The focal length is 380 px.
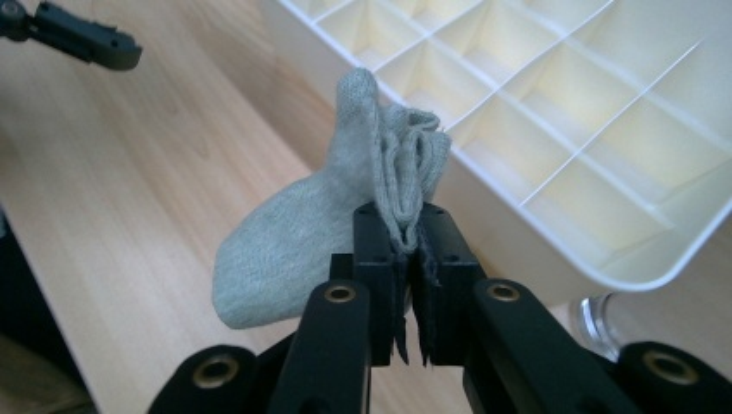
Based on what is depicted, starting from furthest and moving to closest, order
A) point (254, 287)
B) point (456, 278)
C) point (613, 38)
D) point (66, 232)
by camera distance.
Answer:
point (613, 38)
point (66, 232)
point (254, 287)
point (456, 278)

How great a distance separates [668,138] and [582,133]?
49 millimetres

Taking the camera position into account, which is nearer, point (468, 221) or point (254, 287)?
point (254, 287)

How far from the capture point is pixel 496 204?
0.170m

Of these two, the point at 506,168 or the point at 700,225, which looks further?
the point at 506,168

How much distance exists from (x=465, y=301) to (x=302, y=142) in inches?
8.41

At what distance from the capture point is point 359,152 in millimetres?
95

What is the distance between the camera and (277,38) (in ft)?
0.862

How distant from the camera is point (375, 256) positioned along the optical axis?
0.073m

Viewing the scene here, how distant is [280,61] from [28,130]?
191 mm

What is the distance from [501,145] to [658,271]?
11.9cm

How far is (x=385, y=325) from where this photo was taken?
0.071 m

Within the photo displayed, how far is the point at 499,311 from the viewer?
61 mm

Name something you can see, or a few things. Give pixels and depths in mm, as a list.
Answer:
- desk (130,214): 245 mm
- sock (318,233): 99 mm

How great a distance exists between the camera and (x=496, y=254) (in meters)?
0.209

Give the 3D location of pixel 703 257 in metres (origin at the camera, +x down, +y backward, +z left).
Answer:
(0.031, -0.224, -0.203)

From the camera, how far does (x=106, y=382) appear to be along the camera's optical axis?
0.205 meters

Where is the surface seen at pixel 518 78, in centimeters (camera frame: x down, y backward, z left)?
(-8.1, -23.5, -9.7)
